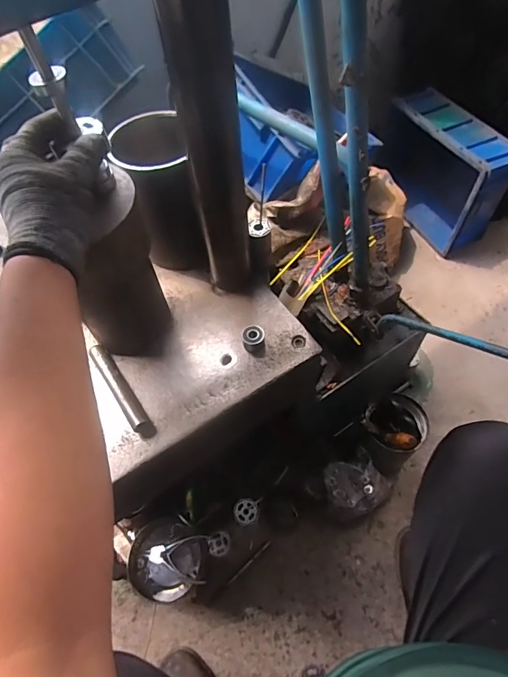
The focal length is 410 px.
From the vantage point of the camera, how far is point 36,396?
0.253 meters

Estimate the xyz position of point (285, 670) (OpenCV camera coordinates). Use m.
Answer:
(0.055, 0.584, 0.723)

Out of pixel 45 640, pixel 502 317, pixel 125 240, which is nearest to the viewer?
pixel 45 640

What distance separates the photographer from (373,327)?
2.302 feet

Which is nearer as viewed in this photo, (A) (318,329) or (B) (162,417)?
(B) (162,417)

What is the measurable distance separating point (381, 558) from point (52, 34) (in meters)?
1.028

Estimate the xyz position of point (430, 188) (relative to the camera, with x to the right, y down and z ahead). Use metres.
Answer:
(0.519, -0.439, 1.207)

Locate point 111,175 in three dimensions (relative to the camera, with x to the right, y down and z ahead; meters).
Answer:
(-0.152, -0.174, 0.438)

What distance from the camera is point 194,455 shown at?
88.0 cm

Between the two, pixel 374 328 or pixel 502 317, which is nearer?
pixel 374 328

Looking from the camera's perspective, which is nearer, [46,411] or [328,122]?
[46,411]

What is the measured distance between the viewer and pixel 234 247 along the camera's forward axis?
573 mm

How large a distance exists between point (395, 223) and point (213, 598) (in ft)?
3.140

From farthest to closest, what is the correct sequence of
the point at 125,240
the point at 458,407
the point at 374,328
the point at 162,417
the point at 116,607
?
1. the point at 458,407
2. the point at 116,607
3. the point at 374,328
4. the point at 162,417
5. the point at 125,240

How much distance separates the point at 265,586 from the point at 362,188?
730 millimetres

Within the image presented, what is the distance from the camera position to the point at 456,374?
101.0 centimetres

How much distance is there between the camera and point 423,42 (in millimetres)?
1190

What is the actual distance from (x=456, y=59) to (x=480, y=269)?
0.597 metres

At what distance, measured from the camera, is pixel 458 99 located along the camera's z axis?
3.902 ft

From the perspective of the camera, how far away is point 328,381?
0.736 metres

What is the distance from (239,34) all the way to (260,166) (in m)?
0.491

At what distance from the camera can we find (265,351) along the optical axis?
57.1cm

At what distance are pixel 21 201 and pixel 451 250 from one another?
114.6cm
